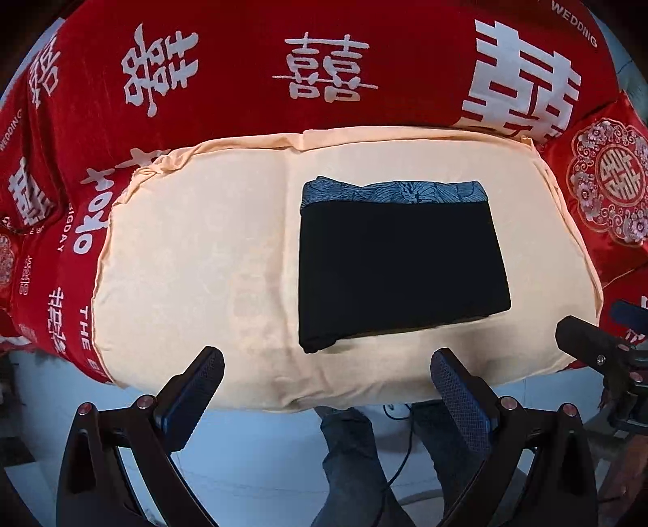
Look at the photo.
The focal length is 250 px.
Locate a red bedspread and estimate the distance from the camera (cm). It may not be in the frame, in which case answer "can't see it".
(243, 81), 34.1 cm

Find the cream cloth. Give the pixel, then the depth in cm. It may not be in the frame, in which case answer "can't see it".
(195, 251), 40.1 cm

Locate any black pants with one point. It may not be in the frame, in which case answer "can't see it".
(397, 264)

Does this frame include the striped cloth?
no

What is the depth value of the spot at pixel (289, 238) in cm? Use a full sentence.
The camera's distance to the spot at pixel (289, 238) comes out to 40.9 cm.

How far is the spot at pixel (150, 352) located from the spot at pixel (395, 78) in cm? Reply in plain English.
Straight-line distance, the spot at pixel (150, 352) to the spot at pixel (395, 78): 68.0 cm.

